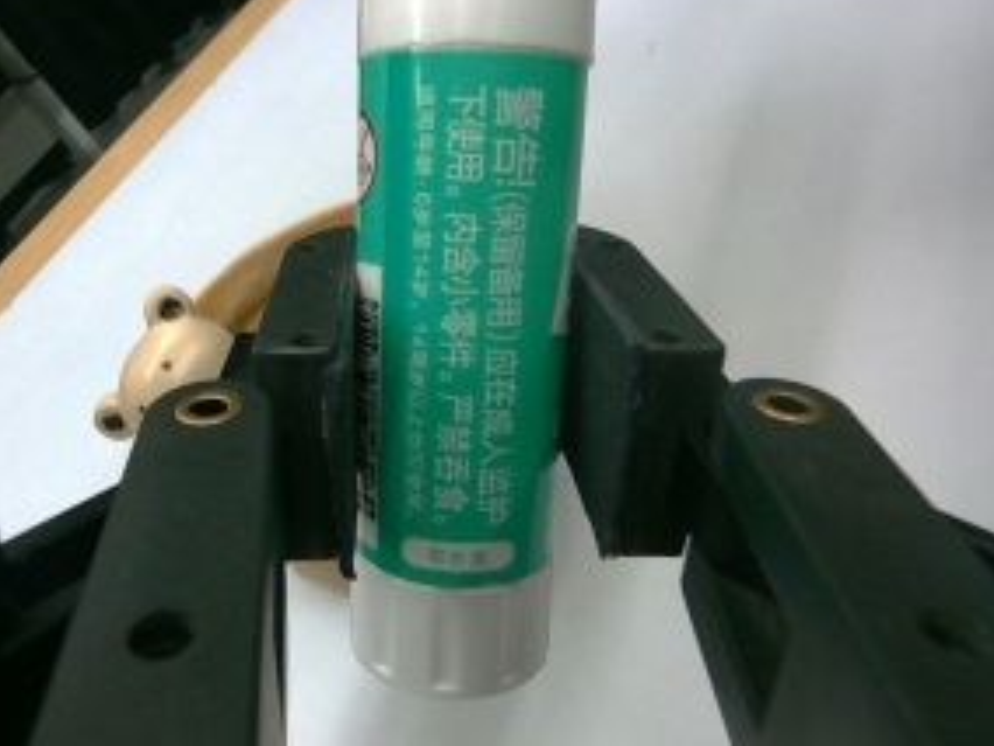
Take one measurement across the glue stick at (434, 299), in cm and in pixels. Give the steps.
Actual span ≈ 2.5 cm
Endpoints: (361, 299), (568, 301)
Span in the image = √((568 - 361)² + (301 - 299)²) = 207 px
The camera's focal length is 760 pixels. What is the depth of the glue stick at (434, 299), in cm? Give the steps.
Depth = focal length × actual span / span in the image = 760 × 2.5 / 207 = 9.2 cm
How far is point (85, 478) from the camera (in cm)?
30.2
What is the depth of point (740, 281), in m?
0.233
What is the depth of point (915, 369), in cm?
19.2
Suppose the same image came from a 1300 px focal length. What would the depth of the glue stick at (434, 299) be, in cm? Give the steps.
Depth = focal length × actual span / span in the image = 1300 × 2.5 / 207 = 15.7 cm
